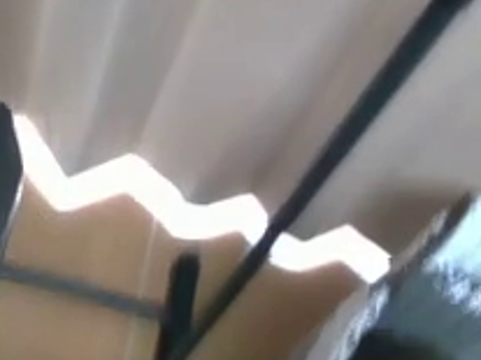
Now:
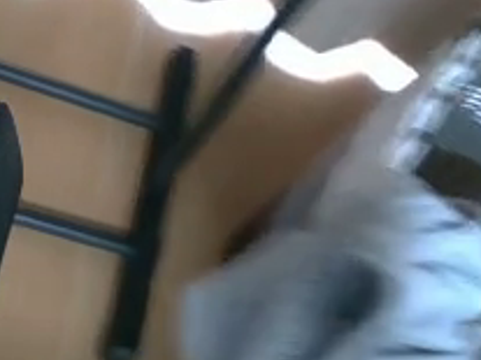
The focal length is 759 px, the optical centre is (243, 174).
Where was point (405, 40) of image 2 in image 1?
[377, 229]
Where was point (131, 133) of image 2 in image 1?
[147, 330]
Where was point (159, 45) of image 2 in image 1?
[169, 252]
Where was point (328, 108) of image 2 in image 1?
[311, 295]
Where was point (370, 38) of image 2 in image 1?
[348, 224]
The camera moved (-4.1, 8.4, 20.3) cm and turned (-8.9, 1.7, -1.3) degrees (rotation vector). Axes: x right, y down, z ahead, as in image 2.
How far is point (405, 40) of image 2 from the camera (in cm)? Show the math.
In image 1: (377, 229)
Lens distortion: small
Corrected for the turn = (377, 229) rotated by (8.9, -1.7, 1.3) degrees = (354, 114)
Disparity in y = 114 - 40 = 74 px
Pixels from centre = 114 - 174 = -60 px
Depth = (focal length * move down - pixels from centre * move ahead) / disparity = (759 * 8.4 - (-60) * 20.3) / 74 = (6375.6 - (-1218)) / 74 = 7593.6 / 74 = 102.6 cm
